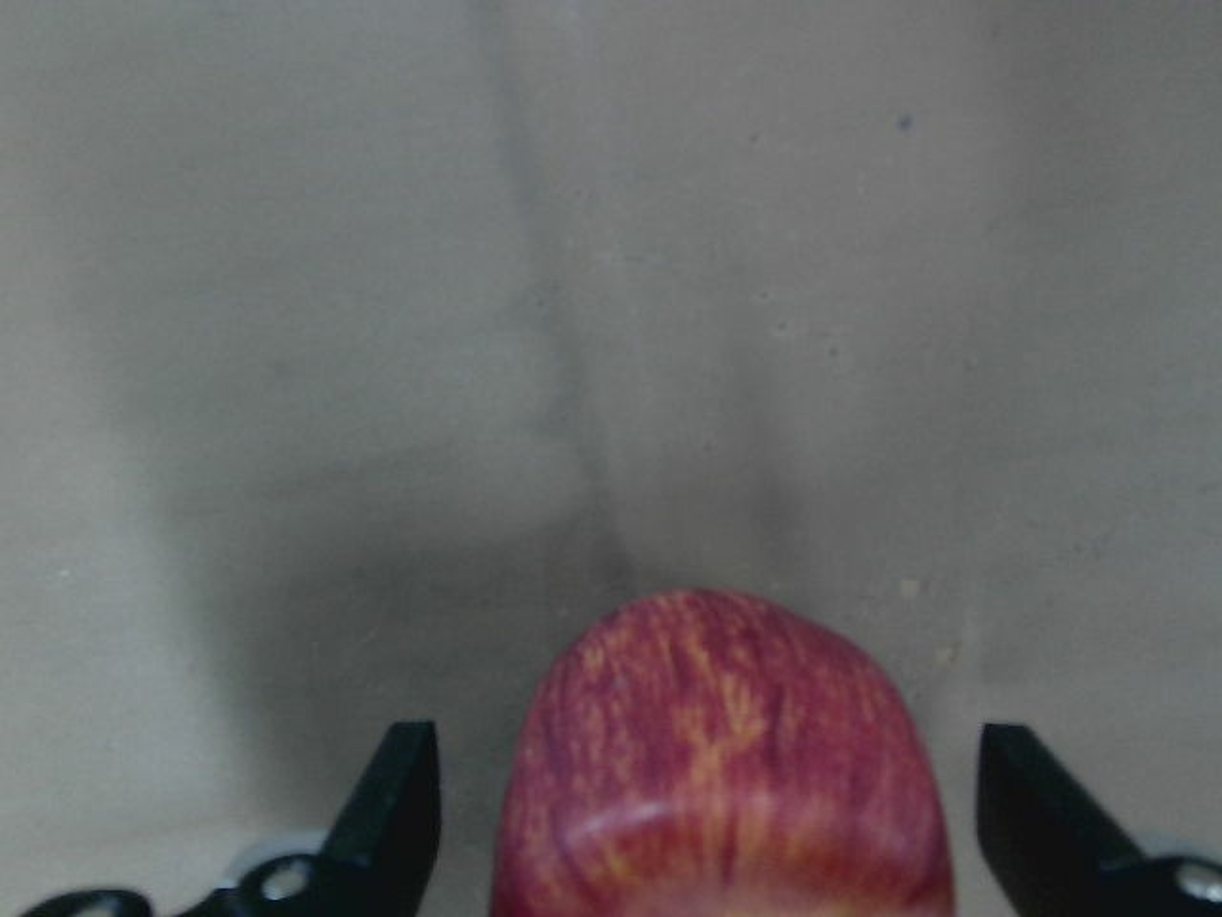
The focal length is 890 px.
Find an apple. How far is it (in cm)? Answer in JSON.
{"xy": [718, 763], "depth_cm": 10.1}
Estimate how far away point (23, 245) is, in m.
0.151
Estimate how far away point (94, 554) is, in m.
0.163
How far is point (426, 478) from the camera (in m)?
0.154
